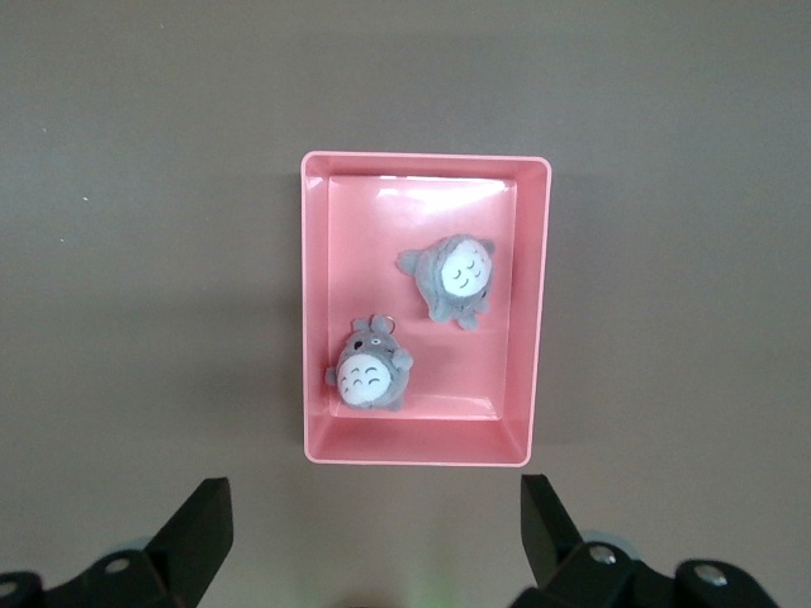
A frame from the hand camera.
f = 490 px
Right or left — which way should the gripper go to back away from the small grey plush toy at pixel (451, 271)?
left
Does 300 mm of forward motion overshoot the pink bin at pixel (373, 208), in terms of where the gripper's fingertips end up? True or false?
False
Does pushing the gripper 100 mm ahead make its fingertips undershoot the small grey plush toy? True or false?
True
The pink bin at pixel (373, 208) left of the hand? True or false?
True
